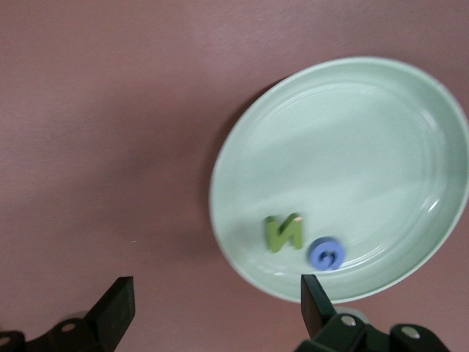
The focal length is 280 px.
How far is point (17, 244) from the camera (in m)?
0.24
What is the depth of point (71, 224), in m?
0.23
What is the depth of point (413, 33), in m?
0.20
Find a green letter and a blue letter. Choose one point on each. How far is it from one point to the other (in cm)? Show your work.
Green letter: pixel (285, 232), depth ≈ 23.9 cm
Blue letter: pixel (327, 254), depth ≈ 25.3 cm
Difference in the image plane ≈ 4.6 cm
Depth difference = 25.3 - 23.9 = 1.4 cm
Distance = √(difference in the image plane² + depth difference²) = √(4.6² + 1.4²) = 4.8 cm
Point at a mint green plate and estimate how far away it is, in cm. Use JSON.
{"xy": [380, 132], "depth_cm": 22.0}
